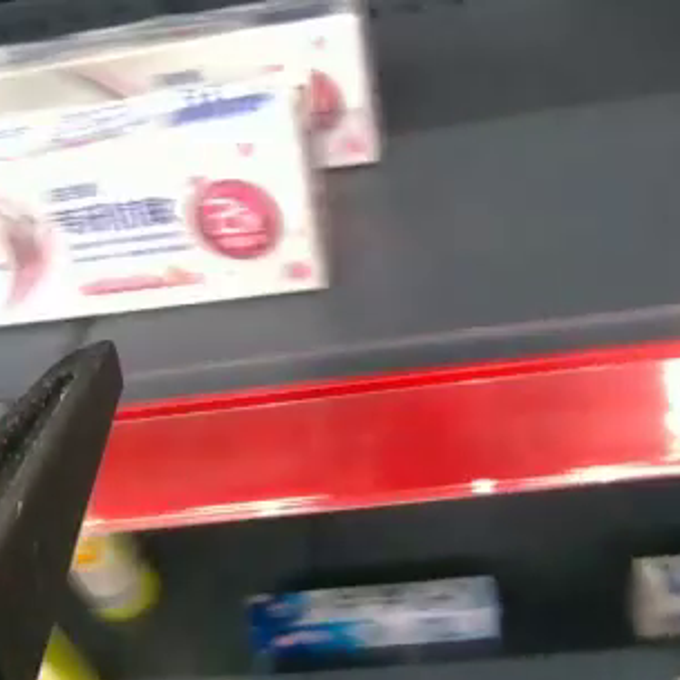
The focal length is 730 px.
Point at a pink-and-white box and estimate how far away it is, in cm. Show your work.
Position in the image: (130, 204)
Edge pixels: (7, 120), (32, 322)
Apparent size = sqrt((32 - 7)**2 + (322 - 120)**2) = 204 px
Actual size ~ 7.0 cm
Distance from the camera = focal length * actual size / apparent size = 730 * 7.0 / 204 = 25.0 cm
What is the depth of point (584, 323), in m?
0.215
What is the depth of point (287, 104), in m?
0.216
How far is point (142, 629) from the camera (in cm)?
63.5
